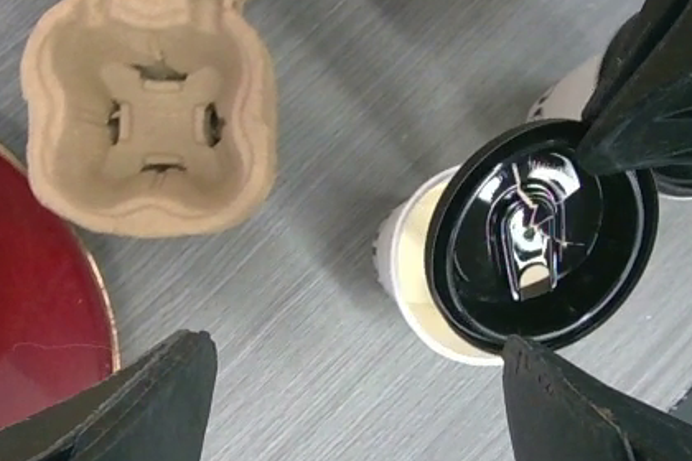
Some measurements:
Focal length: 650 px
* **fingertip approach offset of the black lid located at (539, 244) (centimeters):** 8.0
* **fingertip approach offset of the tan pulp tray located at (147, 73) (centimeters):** 19.7
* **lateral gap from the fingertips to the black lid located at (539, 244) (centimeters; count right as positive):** 6.8
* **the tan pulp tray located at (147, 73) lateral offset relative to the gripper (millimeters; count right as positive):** -106
